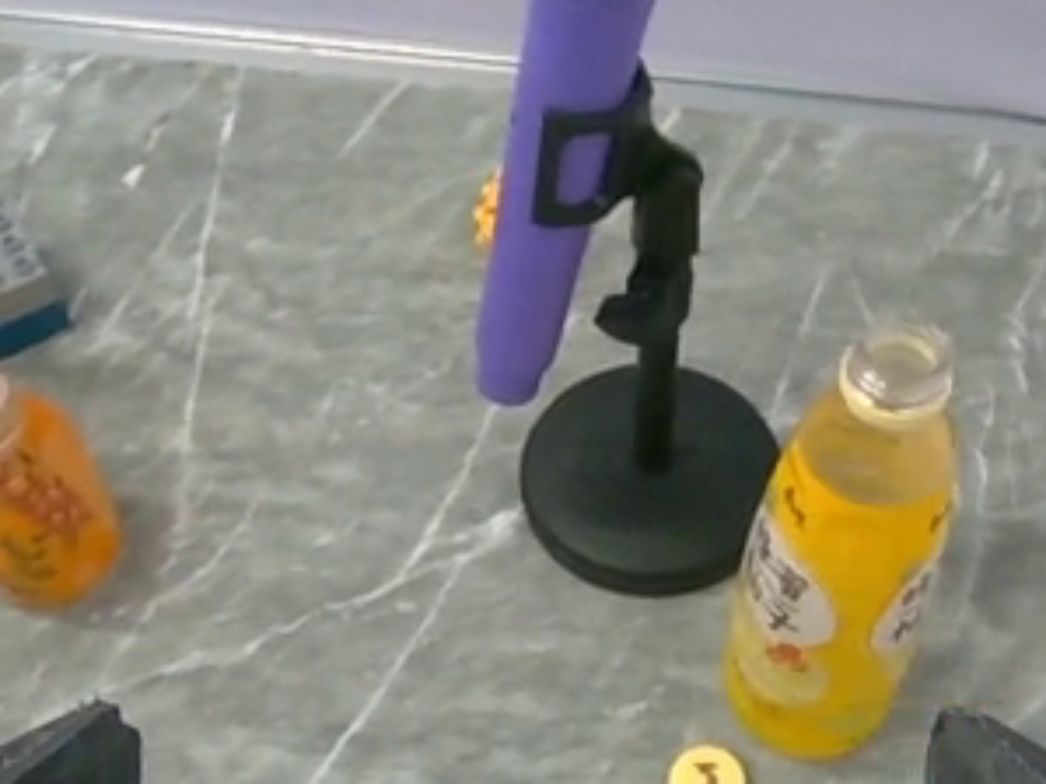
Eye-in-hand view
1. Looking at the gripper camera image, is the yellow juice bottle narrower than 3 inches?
yep
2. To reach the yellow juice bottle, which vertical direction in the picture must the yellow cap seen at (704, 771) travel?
up
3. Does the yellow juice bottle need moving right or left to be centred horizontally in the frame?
left
